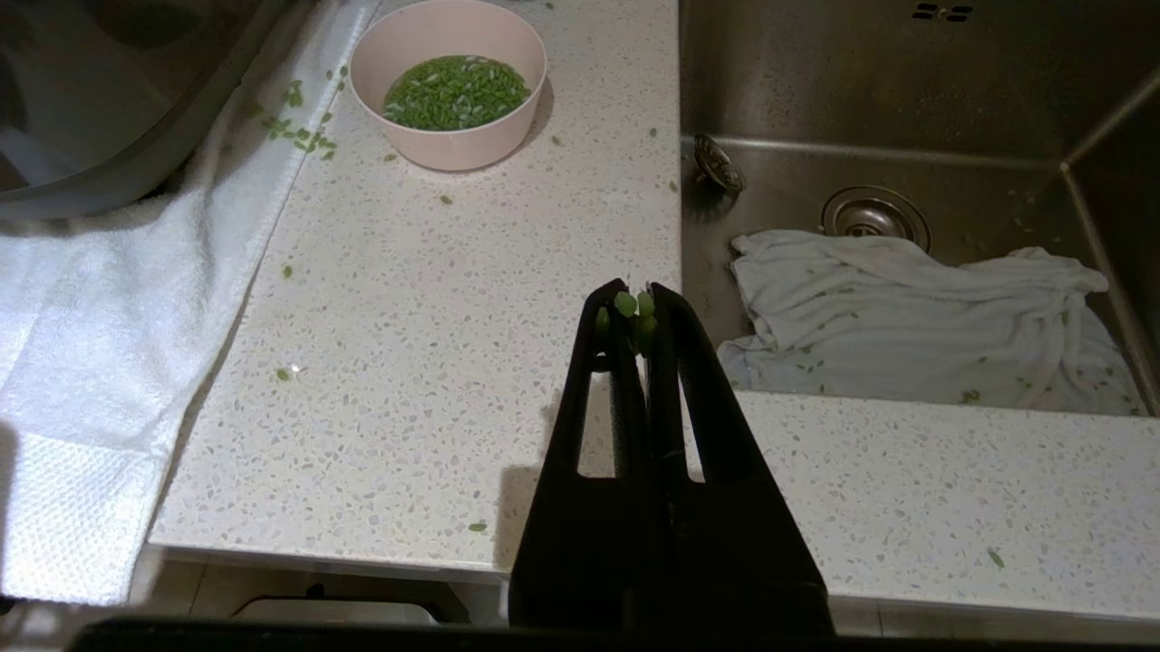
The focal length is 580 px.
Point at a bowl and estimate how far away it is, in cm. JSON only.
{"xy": [437, 28], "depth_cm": 38.8}
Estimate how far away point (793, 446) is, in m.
0.303
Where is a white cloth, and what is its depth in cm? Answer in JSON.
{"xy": [884, 324], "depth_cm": 57.1}
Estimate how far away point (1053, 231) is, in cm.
64.5
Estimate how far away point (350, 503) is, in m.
0.298
